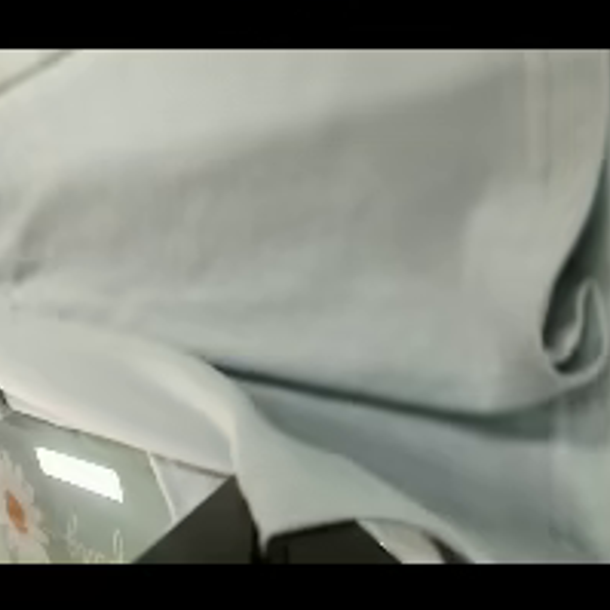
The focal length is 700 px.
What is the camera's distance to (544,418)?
211 mm

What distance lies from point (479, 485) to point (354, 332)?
68 millimetres

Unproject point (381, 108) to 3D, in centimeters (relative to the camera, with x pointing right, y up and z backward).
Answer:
(2.4, 6.1, -22.5)

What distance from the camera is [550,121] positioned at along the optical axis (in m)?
0.192

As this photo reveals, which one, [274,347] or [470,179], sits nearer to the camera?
[470,179]

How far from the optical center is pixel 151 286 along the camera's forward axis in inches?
13.45

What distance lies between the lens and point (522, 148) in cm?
19.9

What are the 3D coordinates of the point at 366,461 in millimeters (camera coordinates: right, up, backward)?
(23, -58, -261)

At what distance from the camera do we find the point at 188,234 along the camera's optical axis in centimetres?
30.9

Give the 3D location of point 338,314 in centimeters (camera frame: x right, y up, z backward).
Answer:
(1.2, -0.3, -26.1)

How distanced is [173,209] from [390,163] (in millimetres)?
119

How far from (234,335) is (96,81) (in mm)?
137

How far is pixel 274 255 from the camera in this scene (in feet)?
0.911

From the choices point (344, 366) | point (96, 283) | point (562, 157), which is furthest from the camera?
point (96, 283)

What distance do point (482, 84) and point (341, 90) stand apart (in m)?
0.049

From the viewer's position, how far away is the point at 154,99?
302 mm

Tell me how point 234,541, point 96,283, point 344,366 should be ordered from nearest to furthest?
point 234,541, point 344,366, point 96,283

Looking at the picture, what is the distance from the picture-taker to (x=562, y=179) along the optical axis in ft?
0.632

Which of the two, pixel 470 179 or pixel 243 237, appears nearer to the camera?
pixel 470 179

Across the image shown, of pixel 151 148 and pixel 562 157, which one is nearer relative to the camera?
pixel 562 157

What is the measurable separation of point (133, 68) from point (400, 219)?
0.148 meters

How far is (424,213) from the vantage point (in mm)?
226

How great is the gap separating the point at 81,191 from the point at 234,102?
129mm
